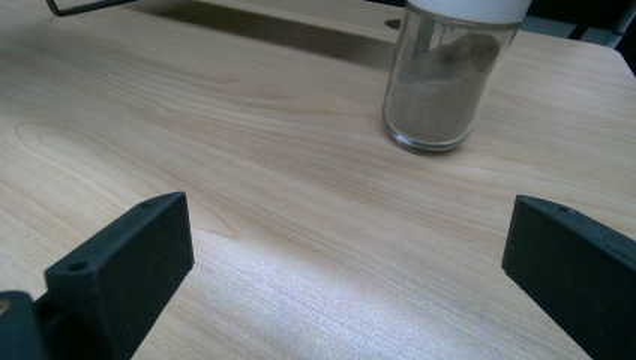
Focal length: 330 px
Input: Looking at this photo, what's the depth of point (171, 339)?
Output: 111 mm
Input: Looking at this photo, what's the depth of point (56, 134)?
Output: 196 mm
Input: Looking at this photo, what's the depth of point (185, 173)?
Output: 176 mm
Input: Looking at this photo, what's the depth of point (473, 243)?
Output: 152 mm
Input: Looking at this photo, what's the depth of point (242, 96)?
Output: 244 mm
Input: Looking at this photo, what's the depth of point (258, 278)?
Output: 131 mm
